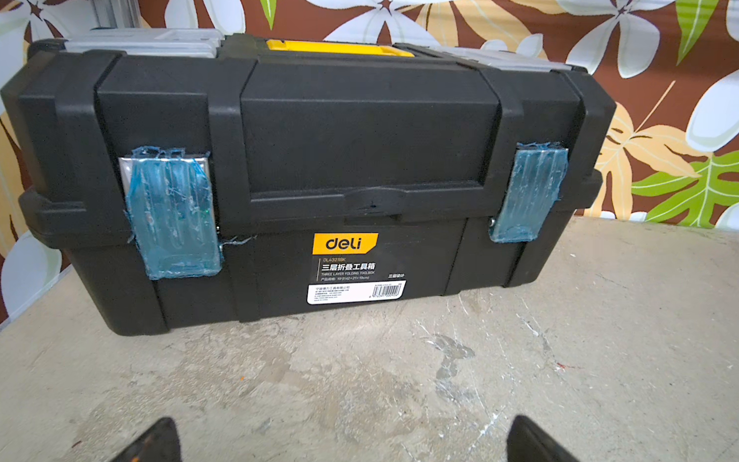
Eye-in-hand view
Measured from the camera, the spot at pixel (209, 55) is nineteen centimetres away.
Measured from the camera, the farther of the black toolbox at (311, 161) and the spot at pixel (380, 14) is the spot at pixel (380, 14).
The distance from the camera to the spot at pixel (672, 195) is fifty-four centimetres.
